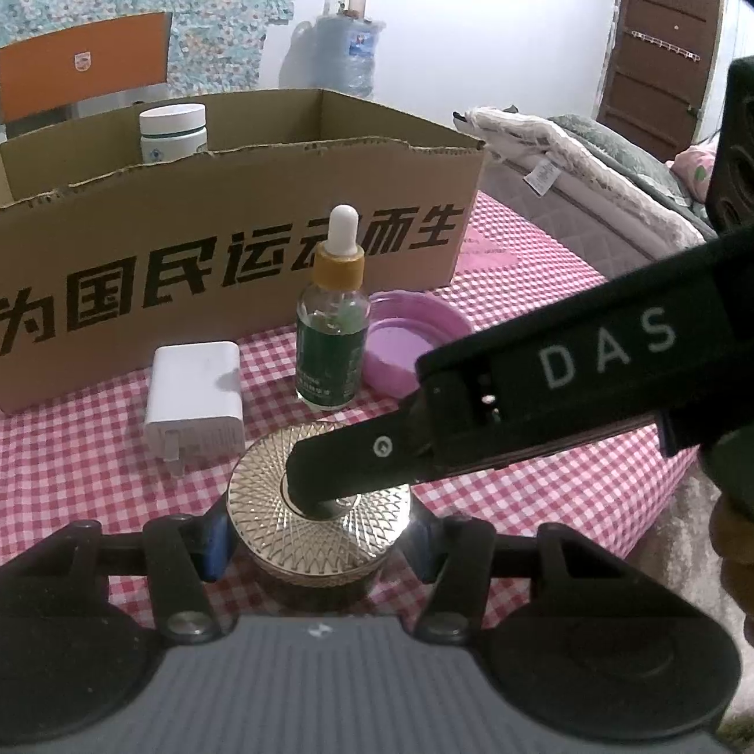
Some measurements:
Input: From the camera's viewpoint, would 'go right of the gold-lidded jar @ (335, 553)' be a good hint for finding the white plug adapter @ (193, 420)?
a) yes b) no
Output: b
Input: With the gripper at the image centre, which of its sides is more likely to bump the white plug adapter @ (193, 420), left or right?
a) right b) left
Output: b
